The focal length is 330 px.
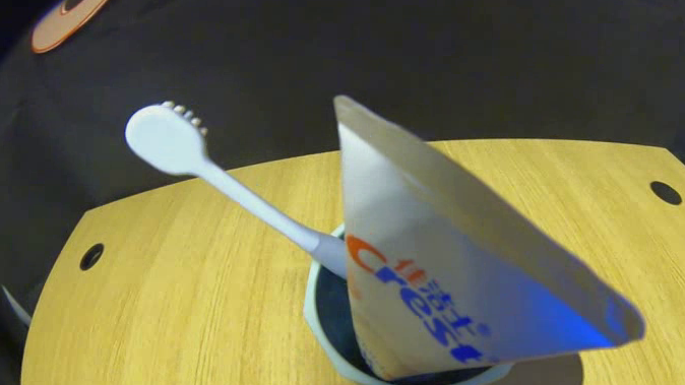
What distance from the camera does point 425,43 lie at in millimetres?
324

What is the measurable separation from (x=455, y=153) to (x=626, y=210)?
0.703 ft

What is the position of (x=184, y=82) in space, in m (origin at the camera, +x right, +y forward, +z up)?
(-0.200, 0.351, 0.164)

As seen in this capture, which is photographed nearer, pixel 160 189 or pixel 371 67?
pixel 371 67

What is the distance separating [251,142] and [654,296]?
1.615 ft

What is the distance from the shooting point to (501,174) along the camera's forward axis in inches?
12.96

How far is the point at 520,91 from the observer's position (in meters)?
0.358

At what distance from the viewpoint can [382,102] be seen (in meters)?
0.385

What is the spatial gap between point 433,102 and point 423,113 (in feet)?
0.070

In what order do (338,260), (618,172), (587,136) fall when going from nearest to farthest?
(338,260) < (618,172) < (587,136)

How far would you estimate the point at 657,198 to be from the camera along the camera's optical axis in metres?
0.261

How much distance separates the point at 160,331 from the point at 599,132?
0.621m

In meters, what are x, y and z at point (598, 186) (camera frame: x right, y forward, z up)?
(0.286, 0.292, 0.026)

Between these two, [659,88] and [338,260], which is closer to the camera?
[338,260]

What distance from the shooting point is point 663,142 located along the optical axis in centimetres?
36.4

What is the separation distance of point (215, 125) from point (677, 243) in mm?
569

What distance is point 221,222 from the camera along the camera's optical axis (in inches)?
13.57

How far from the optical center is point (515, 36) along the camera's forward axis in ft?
0.992

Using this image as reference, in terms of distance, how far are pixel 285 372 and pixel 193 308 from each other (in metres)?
0.115

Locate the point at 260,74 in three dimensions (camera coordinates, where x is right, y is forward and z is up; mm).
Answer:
(-101, 355, 160)

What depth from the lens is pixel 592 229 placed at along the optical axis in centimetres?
24.1

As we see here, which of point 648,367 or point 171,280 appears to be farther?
point 171,280

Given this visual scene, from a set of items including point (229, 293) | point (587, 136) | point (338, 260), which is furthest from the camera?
point (587, 136)
